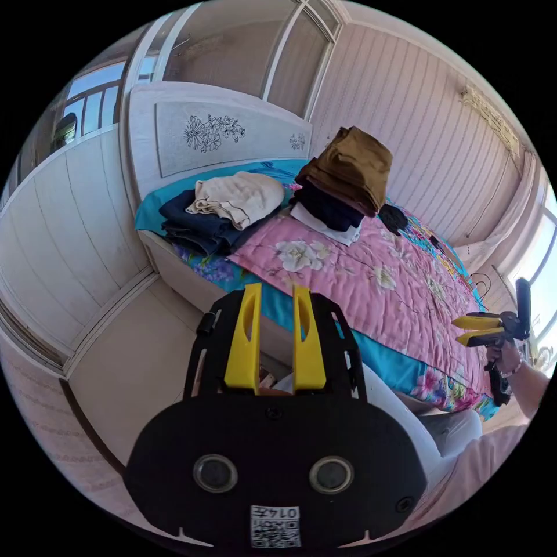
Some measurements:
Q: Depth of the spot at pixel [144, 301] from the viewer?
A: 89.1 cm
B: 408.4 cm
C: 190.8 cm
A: A
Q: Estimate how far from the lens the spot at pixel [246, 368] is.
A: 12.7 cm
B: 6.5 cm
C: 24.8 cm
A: B
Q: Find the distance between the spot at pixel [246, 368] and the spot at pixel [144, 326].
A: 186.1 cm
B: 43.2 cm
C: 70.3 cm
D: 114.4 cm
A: D
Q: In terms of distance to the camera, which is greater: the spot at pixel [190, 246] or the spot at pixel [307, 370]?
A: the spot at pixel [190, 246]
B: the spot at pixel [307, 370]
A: A
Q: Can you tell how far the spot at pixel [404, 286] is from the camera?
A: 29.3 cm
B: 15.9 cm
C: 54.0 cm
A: C
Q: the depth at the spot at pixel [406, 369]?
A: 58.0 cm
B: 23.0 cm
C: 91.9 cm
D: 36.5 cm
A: D
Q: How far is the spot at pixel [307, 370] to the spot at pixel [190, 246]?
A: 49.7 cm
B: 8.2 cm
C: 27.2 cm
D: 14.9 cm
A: A
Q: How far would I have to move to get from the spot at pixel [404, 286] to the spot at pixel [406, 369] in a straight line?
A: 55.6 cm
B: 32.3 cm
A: B
